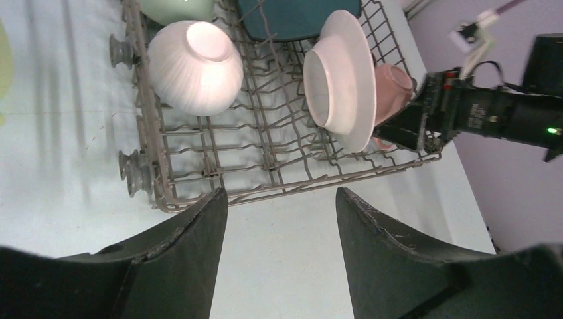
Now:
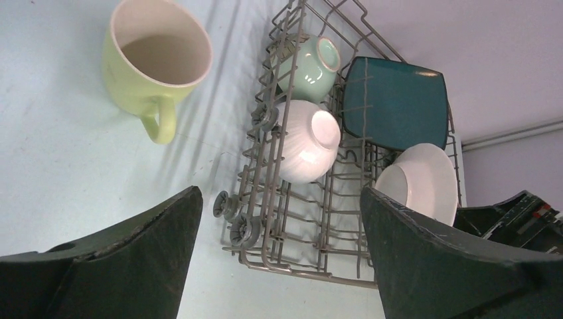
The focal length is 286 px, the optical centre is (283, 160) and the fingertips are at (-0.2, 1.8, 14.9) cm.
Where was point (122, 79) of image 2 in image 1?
out of view
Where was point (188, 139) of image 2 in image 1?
[62, 115]
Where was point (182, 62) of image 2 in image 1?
out of view
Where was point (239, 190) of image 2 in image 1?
[141, 144]
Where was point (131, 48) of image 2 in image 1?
out of view
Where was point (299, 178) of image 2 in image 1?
[210, 107]
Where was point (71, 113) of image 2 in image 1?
out of view
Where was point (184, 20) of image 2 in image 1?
out of view
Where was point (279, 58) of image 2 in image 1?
out of view
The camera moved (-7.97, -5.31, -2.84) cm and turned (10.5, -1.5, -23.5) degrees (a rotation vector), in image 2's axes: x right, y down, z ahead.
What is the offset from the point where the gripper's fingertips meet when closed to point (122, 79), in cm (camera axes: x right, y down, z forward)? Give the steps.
In image 1: out of view, so can't triangulate
Estimated depth ≈ 22.5 cm
Right of the camera = (x - centre x) · depth / focal length = (122 - 283) · 22.5 / 286 = -12.7 cm
Down from the camera = (y - centre y) · depth / focal length = (79 - 160) · 22.5 / 286 = -6.4 cm
Offset = (right, down, depth) - fingertips = (-12.7, -6.4, 22.5) - (-0.2, 1.8, 14.9) = (-12.5, -8.2, 7.6) cm
Between the fingers? no
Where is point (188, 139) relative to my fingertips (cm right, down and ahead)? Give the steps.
In image 1: (62, 115)
Lens distortion: small
Corrected for the turn = (62, 115) rotated by (-10.5, 1.5, 23.5) degrees = (105, 89)
Parallax in x = 105 - 188 = -83 px
Pixels from centre = 105 - 283 = -178 px
Depth = (focal length · move right - pixels from centre · move ahead) / parallax = (286 · (-7.97) - (-178) · (-2.84)) / (-83) = (-2279.42 - 505.52) / (-83) = -2784.94 / (-83) = 33.6 cm
Right of the camera = (x - centre x) · depth / focal length = (188 - 283) · 33.6 / 286 = -11.2 cm
Down from the camera = (y - centre y) · depth / focal length = (139 - 160) · 33.6 / 286 = -2.5 cm
Offset = (right, down, depth) - fingertips = (-11.2, -2.5, 33.6) - (-0.2, 1.8, 14.9) = (-11.0, -4.3, 18.7) cm
Between the fingers? no
